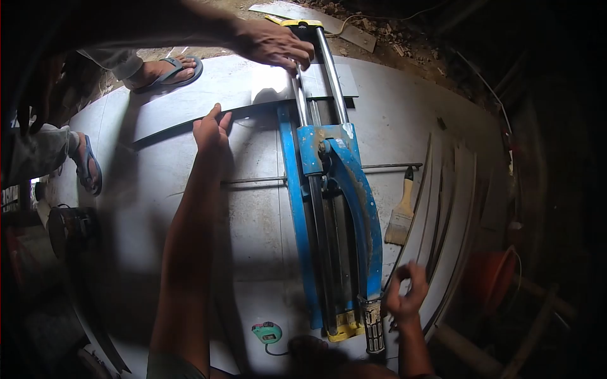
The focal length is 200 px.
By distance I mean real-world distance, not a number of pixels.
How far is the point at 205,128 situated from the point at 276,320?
0.50 m

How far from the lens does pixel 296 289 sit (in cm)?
45.4

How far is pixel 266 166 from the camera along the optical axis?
42.8cm

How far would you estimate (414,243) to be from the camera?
1.528ft

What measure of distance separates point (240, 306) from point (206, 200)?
0.995 feet

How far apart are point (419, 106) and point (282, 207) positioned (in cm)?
54.4

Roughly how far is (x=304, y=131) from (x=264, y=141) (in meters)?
0.13

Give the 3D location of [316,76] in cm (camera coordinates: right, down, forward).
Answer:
(4.2, -30.5, 39.0)

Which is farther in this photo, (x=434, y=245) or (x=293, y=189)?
(x=434, y=245)

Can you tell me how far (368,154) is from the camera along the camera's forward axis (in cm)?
45.8

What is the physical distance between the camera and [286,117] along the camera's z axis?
400 millimetres

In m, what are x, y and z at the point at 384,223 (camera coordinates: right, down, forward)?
(0.224, 0.051, 0.476)

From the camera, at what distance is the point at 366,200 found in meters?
0.24

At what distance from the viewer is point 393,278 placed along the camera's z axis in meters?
0.31

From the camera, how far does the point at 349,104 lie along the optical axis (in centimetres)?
44.7

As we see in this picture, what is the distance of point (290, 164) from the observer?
1.331 ft

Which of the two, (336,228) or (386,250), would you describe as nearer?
(336,228)

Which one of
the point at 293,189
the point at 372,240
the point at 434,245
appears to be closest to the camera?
the point at 372,240

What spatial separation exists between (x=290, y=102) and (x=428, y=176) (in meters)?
0.42

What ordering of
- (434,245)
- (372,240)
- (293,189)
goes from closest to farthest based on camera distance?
(372,240) < (293,189) < (434,245)

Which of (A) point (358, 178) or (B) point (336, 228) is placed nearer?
(A) point (358, 178)

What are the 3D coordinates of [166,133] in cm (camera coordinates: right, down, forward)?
(-33.7, -18.0, 38.7)

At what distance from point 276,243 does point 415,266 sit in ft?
0.98
